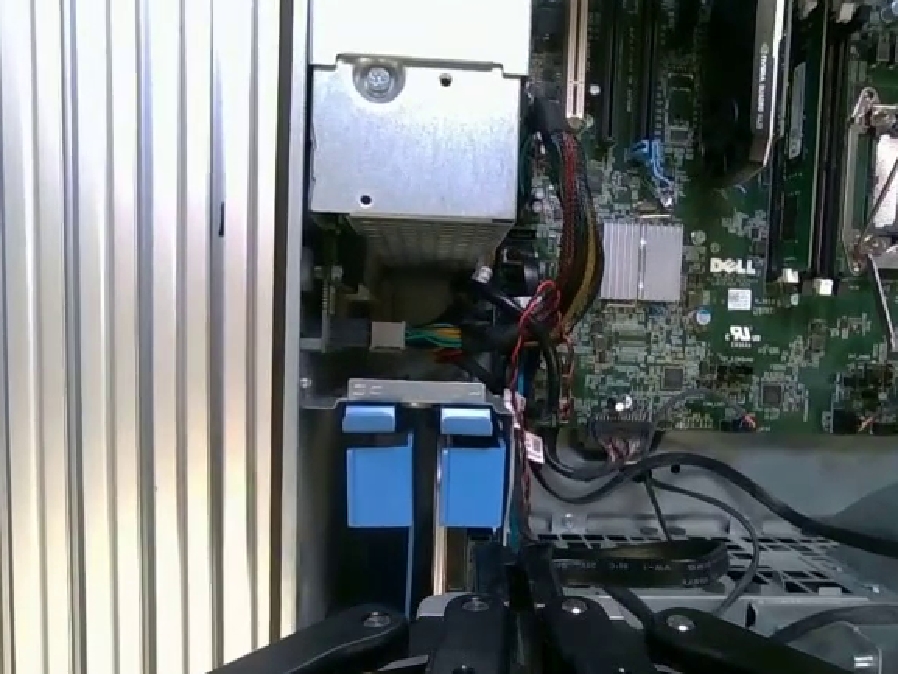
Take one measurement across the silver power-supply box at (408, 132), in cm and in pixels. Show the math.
True size ≈ 6.2 cm
Opposite edges: (312, 132), (519, 132)
Size in the image = 519 − 312 = 207 px
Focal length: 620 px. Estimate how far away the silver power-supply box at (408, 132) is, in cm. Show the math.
Distance from the camera = focal length × true size / size in the image = 620 × 6.2 / 207 = 18.6 cm
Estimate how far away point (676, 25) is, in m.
0.330
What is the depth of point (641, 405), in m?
0.343
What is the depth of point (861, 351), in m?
0.353
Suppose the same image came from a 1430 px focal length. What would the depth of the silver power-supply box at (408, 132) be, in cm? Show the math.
Distance from the camera = focal length × true size / size in the image = 1430 × 6.2 / 207 = 42.8 cm
